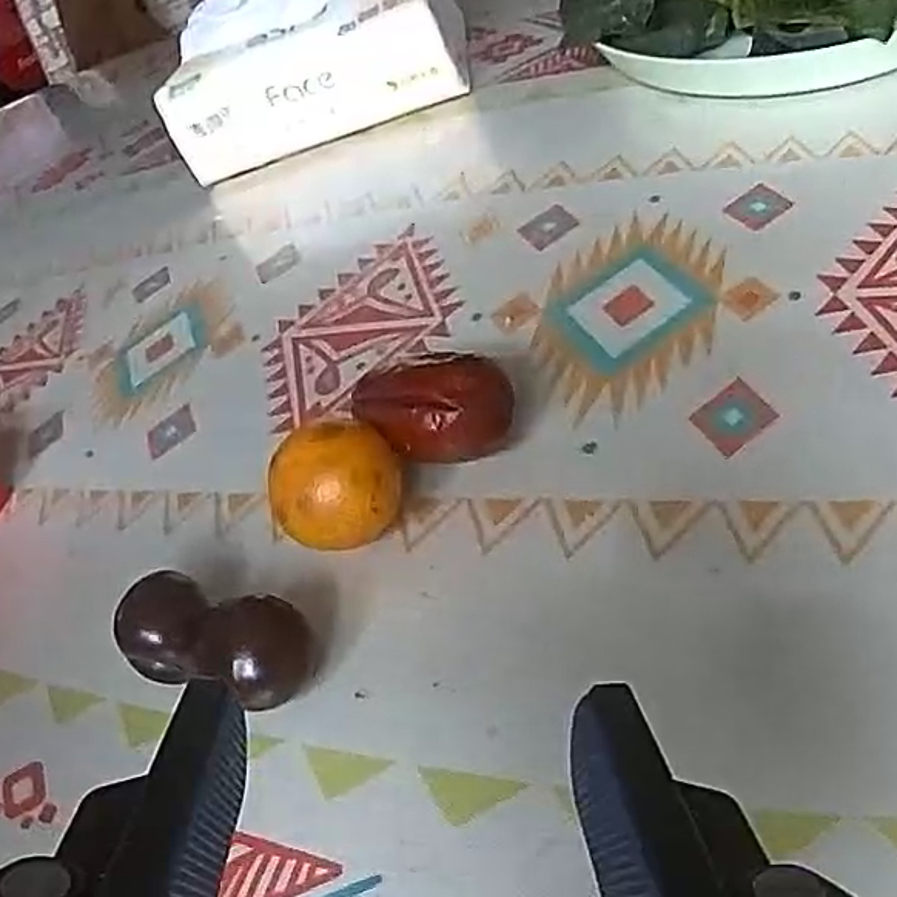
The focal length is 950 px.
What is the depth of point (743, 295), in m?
0.247
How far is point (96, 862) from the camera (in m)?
0.082
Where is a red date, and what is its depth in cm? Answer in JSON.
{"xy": [432, 407], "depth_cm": 22.7}
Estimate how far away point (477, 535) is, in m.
0.229
